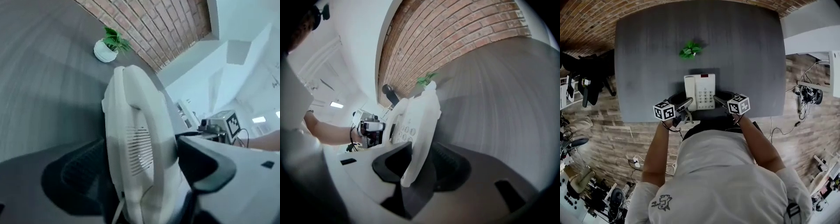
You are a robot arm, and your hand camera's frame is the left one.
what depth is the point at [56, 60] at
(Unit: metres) 0.128 m
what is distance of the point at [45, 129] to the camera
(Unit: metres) 0.090 m
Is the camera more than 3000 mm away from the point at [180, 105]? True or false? false
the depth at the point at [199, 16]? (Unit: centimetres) 52.5 cm
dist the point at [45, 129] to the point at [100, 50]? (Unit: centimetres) 19.9 cm
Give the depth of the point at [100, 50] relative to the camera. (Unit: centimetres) 20.5 cm
